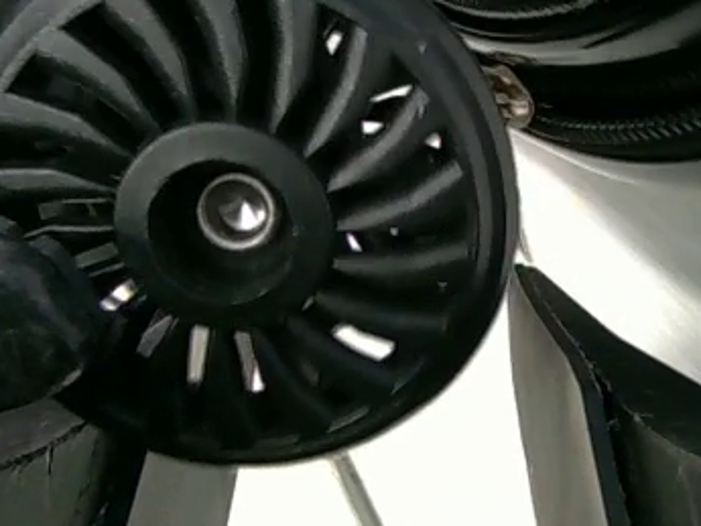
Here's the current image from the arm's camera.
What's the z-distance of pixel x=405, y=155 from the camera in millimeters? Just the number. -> 75
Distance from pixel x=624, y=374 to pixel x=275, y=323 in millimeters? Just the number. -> 41
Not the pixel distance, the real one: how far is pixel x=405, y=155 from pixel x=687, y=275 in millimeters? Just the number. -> 188
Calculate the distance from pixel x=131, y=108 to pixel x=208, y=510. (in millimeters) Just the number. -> 59
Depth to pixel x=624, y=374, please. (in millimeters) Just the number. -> 91
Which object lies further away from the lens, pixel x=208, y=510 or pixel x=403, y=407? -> pixel x=208, y=510
